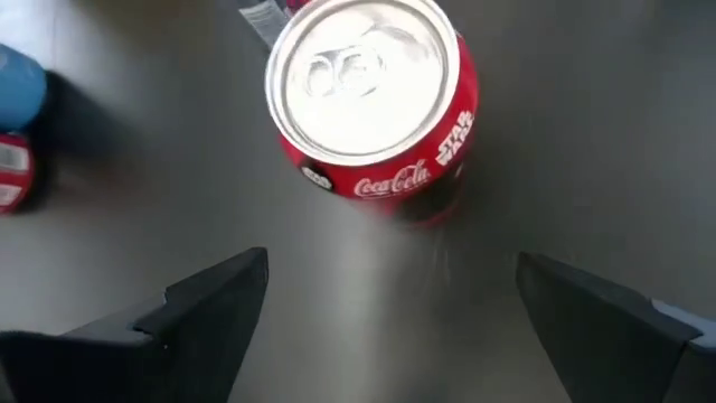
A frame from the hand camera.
how far sideways is the red can seen at column 16, row 156 from the tool tip
A. 27 cm to the right
B. 27 cm to the left
Answer: B
how far sideways is the blue can seen at column 24, row 78 from the tool tip
A. 26 cm to the right
B. 26 cm to the left
Answer: B
The blue can seen at column 24, row 78 - up or down from the tool axis in the wrist image?
A. up
B. down
Answer: A
Along the tool's pointing axis, how far past the tip is the red can seen at column 16, row 156?
A. 17 cm
B. 32 cm
Answer: A
